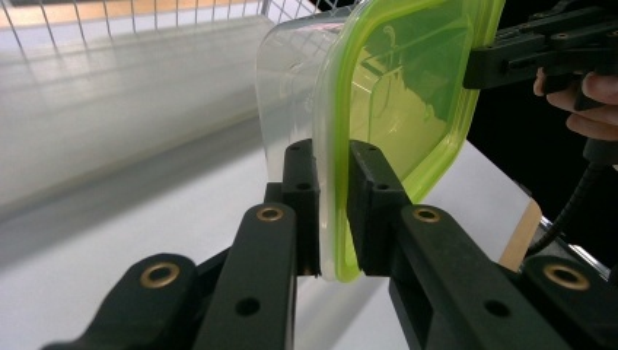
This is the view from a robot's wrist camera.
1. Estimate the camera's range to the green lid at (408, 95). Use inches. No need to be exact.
The green lid at (408, 95) sits about 7 in away.
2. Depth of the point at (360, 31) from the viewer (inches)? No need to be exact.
Close to 4 in.
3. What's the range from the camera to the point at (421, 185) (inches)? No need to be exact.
Looks like 7 in.
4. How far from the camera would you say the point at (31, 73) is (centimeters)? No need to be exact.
Its depth is about 28 cm.
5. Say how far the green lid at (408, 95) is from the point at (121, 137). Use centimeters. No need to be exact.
It's about 24 cm.
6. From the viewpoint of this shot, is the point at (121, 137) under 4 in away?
nope
